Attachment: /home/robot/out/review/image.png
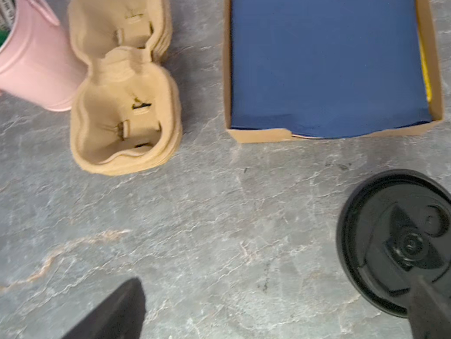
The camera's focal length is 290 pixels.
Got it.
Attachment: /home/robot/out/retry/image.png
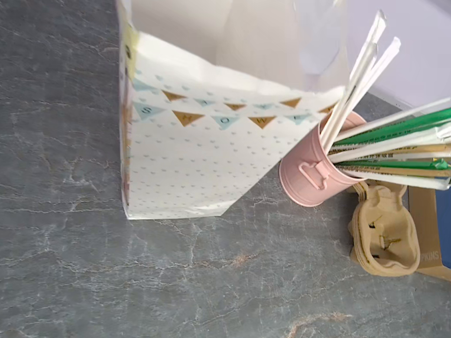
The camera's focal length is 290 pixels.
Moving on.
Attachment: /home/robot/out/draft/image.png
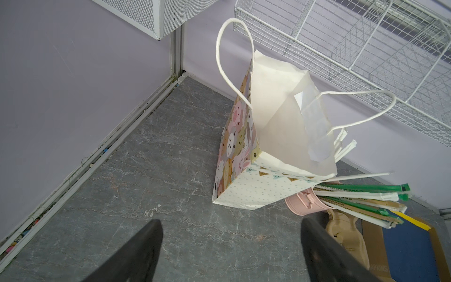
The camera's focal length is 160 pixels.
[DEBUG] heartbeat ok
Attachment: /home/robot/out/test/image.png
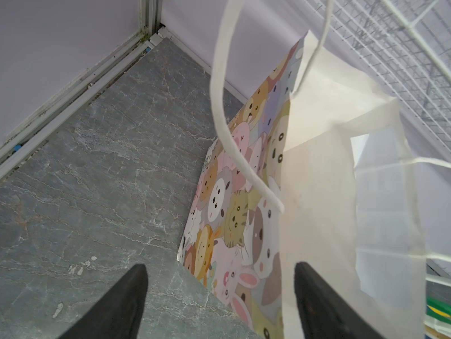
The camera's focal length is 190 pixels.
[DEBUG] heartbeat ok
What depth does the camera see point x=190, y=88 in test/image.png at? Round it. 42 centimeters
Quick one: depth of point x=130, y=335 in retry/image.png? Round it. 32 centimeters
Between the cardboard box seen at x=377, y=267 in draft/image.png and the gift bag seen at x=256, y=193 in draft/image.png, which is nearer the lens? The gift bag
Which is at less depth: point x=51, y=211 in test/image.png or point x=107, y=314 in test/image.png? Point x=107, y=314 in test/image.png
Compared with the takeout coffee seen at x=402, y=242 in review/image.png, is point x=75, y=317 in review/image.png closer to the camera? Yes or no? No
